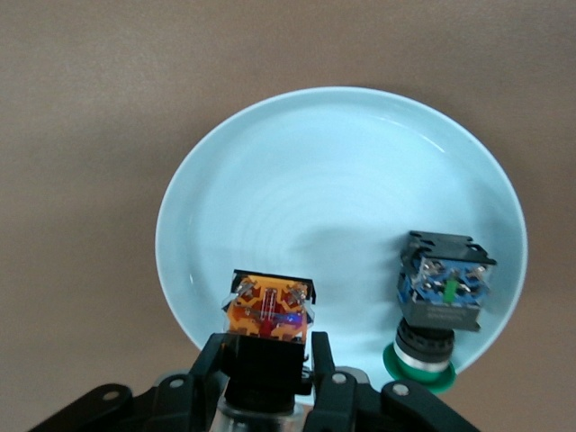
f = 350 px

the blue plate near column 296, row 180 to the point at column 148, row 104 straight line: 82mm
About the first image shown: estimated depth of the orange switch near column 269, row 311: 143mm
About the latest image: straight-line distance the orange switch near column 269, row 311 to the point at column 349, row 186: 73mm
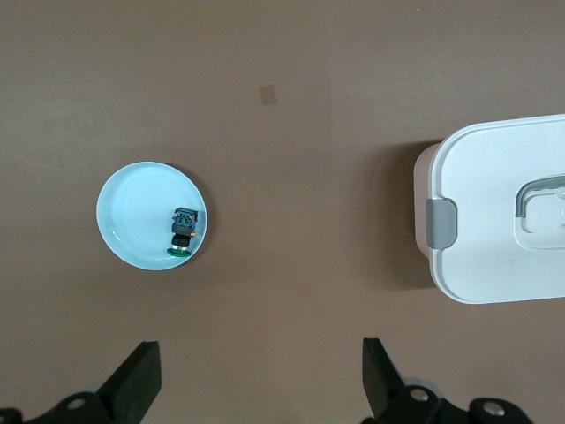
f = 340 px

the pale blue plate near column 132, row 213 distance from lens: 582mm
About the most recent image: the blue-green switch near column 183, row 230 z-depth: 558mm
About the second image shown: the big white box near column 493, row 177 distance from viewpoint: 415mm
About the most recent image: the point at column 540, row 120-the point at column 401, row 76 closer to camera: the point at column 540, row 120
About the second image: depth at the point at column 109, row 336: 630mm
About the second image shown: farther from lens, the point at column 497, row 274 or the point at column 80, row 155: the point at column 80, row 155
